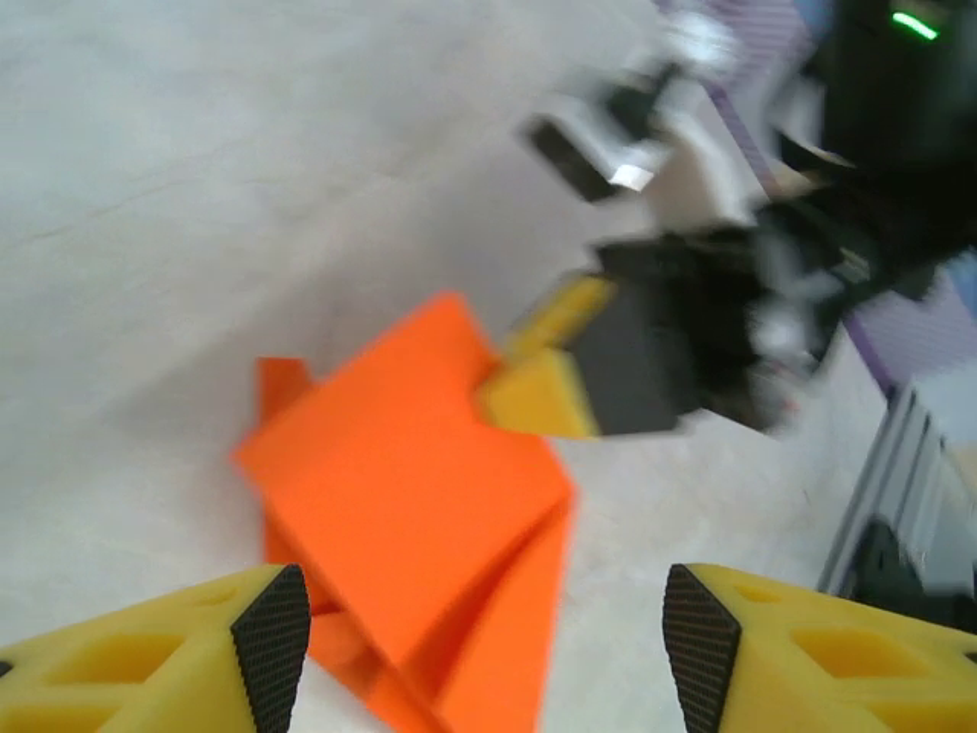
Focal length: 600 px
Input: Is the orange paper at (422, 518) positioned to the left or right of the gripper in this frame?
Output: left
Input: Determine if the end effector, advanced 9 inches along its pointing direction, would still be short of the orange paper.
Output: no
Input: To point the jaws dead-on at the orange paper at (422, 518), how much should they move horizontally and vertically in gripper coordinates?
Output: 0.8 inches left; 2.5 inches down
